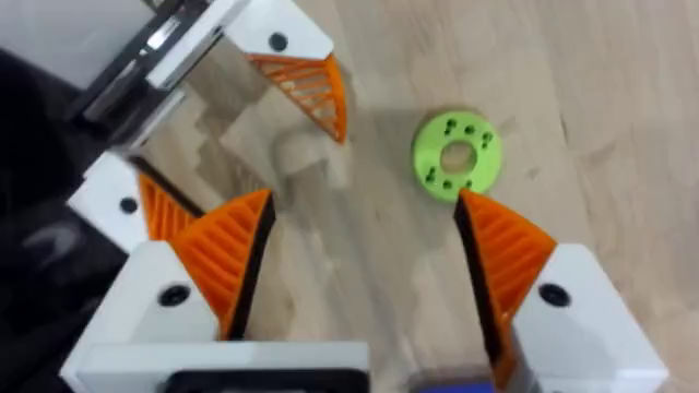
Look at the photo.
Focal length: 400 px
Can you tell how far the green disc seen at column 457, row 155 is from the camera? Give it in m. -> about 0.402 meters
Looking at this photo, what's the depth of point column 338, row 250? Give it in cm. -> about 42.0 centimeters
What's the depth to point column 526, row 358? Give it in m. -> about 0.098 meters
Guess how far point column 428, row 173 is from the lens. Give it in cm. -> about 38.9 centimeters
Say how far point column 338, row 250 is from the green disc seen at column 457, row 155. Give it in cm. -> about 15.7 centimeters
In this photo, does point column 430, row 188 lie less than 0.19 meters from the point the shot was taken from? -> no
